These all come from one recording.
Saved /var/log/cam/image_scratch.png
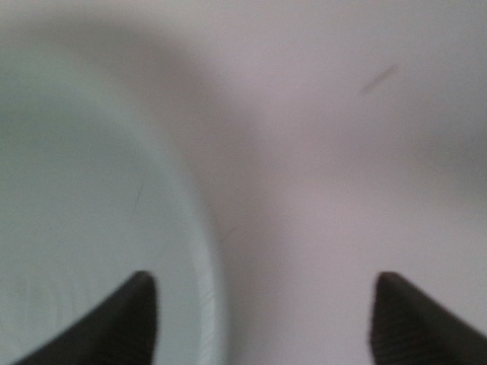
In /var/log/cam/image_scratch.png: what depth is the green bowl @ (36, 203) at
20.4 cm
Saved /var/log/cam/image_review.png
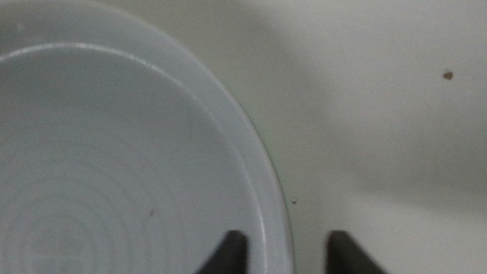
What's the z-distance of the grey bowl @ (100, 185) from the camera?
19.1 cm
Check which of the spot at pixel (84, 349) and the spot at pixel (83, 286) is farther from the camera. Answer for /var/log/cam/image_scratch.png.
The spot at pixel (83, 286)
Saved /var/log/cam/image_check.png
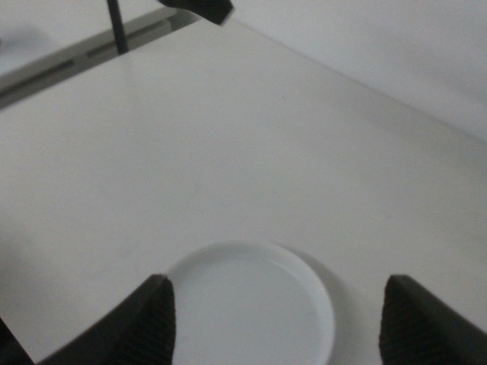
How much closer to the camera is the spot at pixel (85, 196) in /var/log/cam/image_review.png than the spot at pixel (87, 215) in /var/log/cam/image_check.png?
39.1 cm
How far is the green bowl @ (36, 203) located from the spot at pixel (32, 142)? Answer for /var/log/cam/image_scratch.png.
2.7 cm
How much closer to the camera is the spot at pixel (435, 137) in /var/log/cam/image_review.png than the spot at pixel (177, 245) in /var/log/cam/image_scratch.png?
2.9 cm
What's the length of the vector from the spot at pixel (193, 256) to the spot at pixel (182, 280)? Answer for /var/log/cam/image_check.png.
2.9 cm
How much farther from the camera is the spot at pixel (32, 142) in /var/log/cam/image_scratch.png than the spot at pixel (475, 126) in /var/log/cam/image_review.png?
4.5 cm
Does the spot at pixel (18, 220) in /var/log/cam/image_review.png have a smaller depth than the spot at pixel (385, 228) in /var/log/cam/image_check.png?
Yep
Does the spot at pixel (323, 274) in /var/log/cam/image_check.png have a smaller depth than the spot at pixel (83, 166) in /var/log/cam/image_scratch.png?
Nope
